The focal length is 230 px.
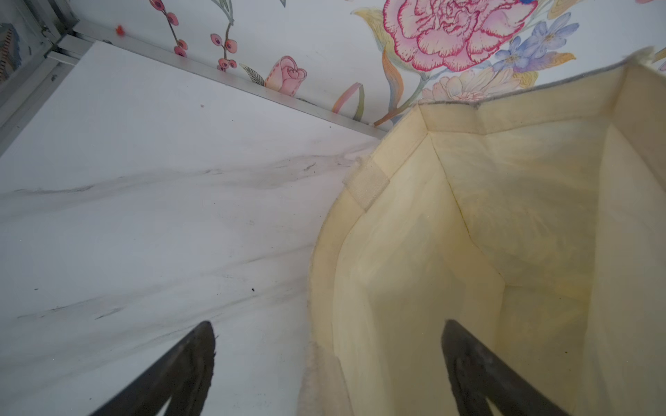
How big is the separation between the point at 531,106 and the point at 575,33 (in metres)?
0.208

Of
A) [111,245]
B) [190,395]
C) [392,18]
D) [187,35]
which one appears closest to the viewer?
[190,395]

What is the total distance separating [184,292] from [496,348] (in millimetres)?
288

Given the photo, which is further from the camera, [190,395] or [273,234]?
[273,234]

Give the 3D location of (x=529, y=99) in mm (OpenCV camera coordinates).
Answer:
(135, -65, 158)

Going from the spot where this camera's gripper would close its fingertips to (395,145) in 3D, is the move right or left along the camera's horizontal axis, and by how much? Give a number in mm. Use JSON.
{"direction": "right", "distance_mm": 57}

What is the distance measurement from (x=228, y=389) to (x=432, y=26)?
15.47 inches

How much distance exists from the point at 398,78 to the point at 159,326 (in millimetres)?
368

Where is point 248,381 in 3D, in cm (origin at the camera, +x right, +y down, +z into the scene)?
(-6.9, 14.3, 20.0)

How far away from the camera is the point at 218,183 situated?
25.3cm

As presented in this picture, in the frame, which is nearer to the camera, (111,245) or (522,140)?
(522,140)

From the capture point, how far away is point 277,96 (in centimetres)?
34.0

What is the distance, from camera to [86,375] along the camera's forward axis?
0.169 m

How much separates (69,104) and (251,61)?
194 millimetres

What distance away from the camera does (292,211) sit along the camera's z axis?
0.886 feet

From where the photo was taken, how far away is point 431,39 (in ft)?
0.902

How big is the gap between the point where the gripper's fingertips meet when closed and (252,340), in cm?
15.1

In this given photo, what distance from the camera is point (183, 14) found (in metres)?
0.267

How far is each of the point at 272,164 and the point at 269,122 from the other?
6.0 cm

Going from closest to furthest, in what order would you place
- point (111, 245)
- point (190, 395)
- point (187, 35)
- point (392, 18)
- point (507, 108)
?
point (190, 395) → point (507, 108) → point (111, 245) → point (392, 18) → point (187, 35)

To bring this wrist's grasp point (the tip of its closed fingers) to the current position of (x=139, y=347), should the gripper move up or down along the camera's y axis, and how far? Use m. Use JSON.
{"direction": "down", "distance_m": 0.056}

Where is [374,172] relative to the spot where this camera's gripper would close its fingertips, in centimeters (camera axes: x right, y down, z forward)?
(3.8, -7.4, 10.3)

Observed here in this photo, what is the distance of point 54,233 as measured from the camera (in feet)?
0.631

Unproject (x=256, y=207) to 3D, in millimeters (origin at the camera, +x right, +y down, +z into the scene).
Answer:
(-81, 5, 258)

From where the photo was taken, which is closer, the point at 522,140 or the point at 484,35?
the point at 522,140

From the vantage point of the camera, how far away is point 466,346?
8.0cm

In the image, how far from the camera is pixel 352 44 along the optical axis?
285mm
